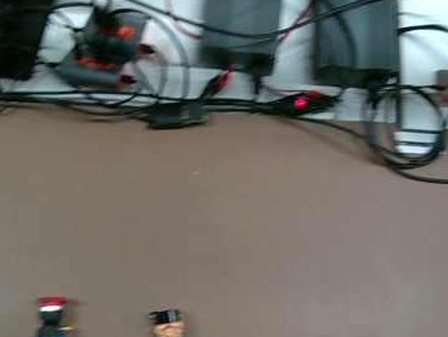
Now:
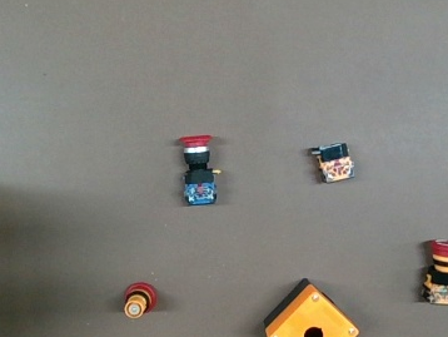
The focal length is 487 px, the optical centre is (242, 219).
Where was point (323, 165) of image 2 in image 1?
[157, 328]
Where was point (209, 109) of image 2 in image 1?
[70, 276]
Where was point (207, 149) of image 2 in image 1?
[60, 308]
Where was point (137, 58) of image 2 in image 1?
[17, 233]
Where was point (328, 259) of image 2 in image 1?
out of view
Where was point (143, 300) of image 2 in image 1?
out of view
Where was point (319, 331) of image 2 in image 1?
out of view
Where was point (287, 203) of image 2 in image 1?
out of view
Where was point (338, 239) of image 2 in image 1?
out of view
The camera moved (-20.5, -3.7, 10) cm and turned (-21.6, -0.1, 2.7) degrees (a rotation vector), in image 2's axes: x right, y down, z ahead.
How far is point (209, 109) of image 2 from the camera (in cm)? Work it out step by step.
In image 1: (70, 276)
Lens distortion: small
With the camera's turn undone = (70, 276) rotated by (21.6, 0.1, -2.7) degrees = (65, 98)
Shift in x = 65 - 209 = -144 px
Pixels from centre = 65 - 242 = -177 px
Depth = (focal length × move right - pixels from centre × move ahead) / shift = (487 × (-20.5) - (-177) × 10) / (-144) = (-9983.5 - (-1770)) / (-144) = -8213.5 / (-144) = 57.0 cm
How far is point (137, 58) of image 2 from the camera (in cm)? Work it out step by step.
In image 1: (17, 233)
Lens distortion: small
With the camera's turn undone = (17, 233) rotated by (21.6, 0.1, -2.7) degrees = (1, 54)
Shift in x = 1 - 137 = -136 px
Pixels from centre = 1 - 242 = -241 px
Depth = (focal length × move right - pixels from centre × move ahead) / shift = (487 × (-20.5) - (-241) × 10) / (-136) = (-9983.5 - (-2410)) / (-136) = -7573.5 / (-136) = 55.7 cm
